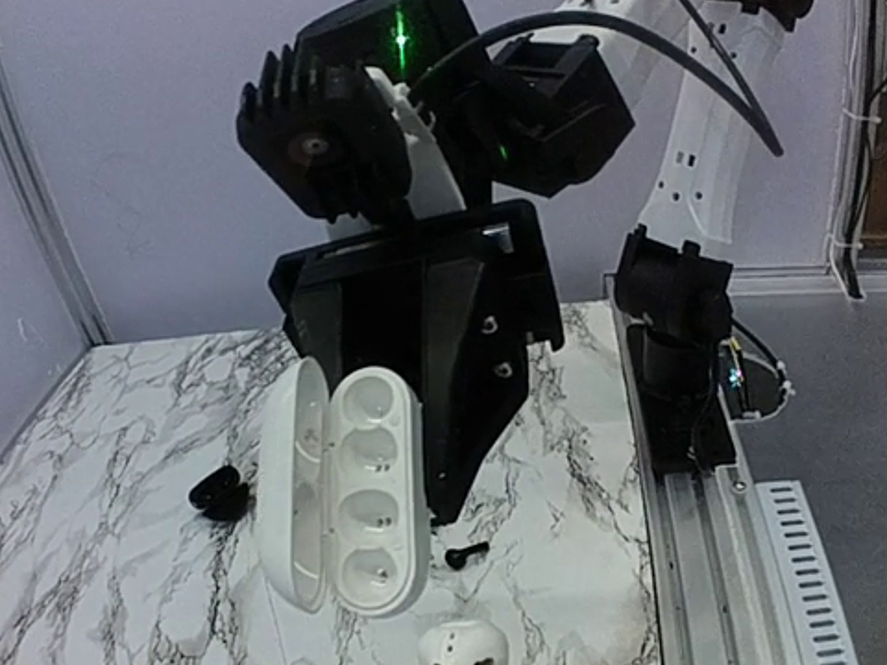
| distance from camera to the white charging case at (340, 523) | 154 millimeters |
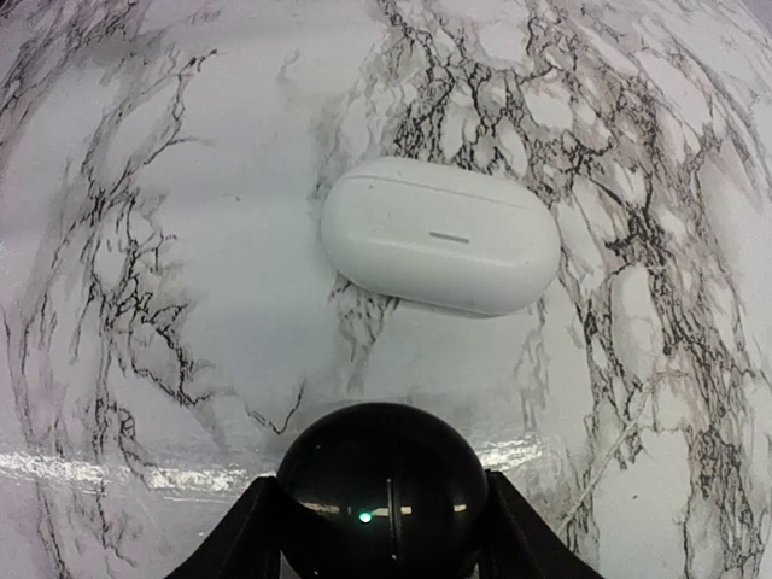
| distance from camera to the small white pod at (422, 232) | 101 millimeters |
